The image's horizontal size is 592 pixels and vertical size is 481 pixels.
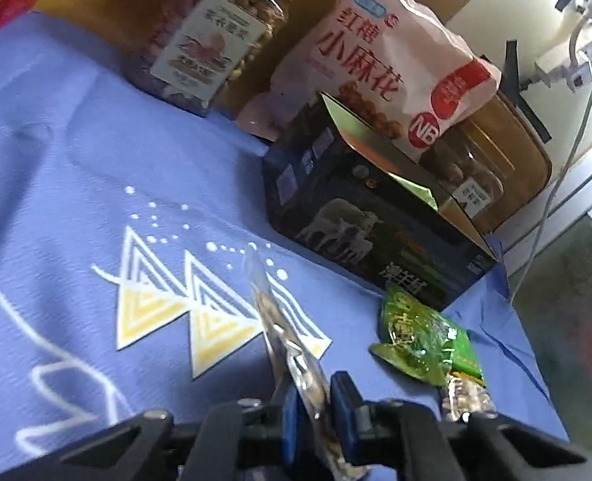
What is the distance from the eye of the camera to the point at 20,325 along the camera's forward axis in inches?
4.95

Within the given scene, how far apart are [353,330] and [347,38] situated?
0.927ft

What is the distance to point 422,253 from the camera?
0.34 metres

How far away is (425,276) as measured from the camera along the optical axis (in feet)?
1.18

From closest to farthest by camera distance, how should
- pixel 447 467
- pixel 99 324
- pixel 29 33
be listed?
pixel 447 467, pixel 99 324, pixel 29 33

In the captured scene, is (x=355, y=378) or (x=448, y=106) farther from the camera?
(x=448, y=106)

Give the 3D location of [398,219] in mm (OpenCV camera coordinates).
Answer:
(77, -17, 319)

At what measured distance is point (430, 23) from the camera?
393mm

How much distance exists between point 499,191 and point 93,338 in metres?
0.51

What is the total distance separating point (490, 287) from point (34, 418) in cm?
62.4

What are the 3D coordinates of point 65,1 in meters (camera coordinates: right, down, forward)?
(-0.227, -0.240, 0.327)

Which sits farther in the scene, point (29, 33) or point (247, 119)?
point (247, 119)

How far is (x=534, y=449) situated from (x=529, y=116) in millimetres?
638

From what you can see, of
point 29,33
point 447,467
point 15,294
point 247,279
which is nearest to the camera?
point 447,467

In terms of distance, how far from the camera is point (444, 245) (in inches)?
13.39

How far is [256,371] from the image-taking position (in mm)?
198

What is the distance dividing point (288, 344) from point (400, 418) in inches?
2.47

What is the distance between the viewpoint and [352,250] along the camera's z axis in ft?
1.09

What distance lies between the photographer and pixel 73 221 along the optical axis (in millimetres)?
175

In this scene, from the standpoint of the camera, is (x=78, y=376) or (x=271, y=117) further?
(x=271, y=117)

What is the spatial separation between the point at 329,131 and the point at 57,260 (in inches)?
8.19

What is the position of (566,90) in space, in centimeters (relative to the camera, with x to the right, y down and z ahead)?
(41.9, -24.9, 55.0)

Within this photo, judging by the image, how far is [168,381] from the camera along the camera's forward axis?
0.16m
